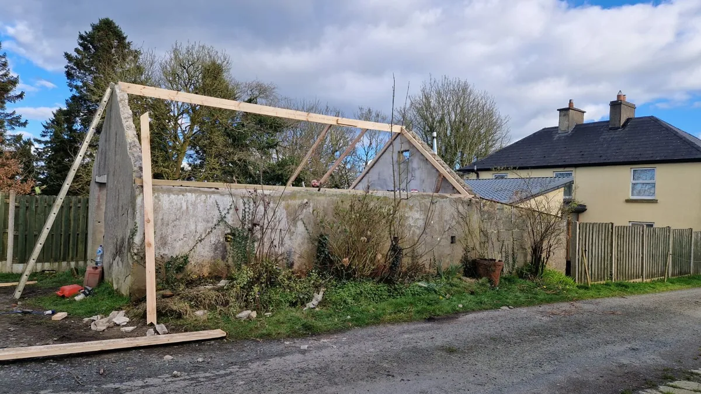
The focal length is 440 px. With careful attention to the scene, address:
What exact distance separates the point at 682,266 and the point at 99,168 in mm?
17851

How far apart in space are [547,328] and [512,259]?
4527 millimetres

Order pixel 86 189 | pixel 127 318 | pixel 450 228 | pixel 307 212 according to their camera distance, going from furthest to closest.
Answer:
pixel 86 189
pixel 450 228
pixel 307 212
pixel 127 318

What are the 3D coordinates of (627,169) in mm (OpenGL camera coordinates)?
(12769, 1265, -20391)

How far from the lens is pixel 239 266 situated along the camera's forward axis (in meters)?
7.64

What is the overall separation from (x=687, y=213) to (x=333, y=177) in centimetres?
1562

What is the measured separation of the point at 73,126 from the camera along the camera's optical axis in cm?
2344

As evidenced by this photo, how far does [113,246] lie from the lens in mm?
8016

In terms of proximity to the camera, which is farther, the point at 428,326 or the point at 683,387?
the point at 428,326

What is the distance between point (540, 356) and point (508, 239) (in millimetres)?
6076

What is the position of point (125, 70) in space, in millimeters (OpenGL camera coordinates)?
(-9380, 5256, -18438)

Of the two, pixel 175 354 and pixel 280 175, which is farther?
pixel 280 175

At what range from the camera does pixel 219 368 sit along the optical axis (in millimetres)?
4621

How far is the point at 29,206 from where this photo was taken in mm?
10680

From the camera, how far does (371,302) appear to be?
7.73m

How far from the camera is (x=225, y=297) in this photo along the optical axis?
6.78 metres

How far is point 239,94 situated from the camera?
69.9ft

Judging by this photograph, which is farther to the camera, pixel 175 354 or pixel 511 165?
pixel 511 165

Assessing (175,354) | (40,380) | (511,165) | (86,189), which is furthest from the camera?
(511,165)

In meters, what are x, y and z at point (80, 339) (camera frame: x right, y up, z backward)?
(-3.27, -1.73, -5.36)

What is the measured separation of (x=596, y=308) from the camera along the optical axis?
28.9 ft

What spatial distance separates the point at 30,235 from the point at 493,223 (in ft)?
37.0

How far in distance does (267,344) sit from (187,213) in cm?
298
